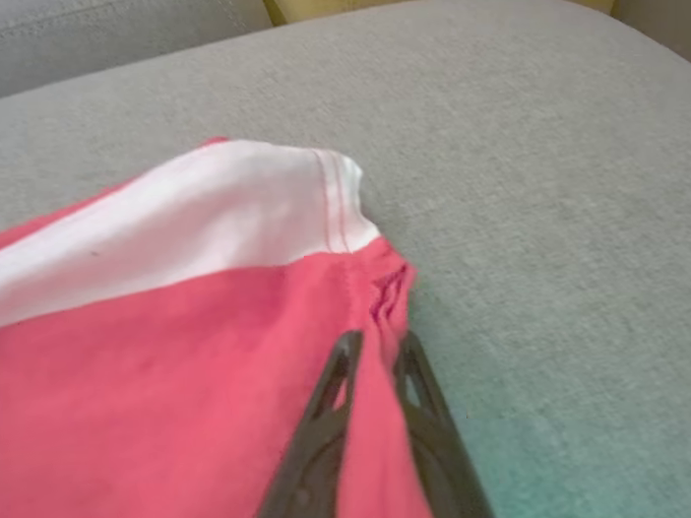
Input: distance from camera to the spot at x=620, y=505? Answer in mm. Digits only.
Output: 110
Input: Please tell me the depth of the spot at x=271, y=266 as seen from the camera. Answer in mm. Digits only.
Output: 138
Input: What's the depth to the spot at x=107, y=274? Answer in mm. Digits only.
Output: 135
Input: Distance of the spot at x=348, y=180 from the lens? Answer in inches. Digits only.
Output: 5.8
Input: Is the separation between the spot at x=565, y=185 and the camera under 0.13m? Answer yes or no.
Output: No
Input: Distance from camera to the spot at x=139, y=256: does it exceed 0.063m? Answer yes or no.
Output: Yes
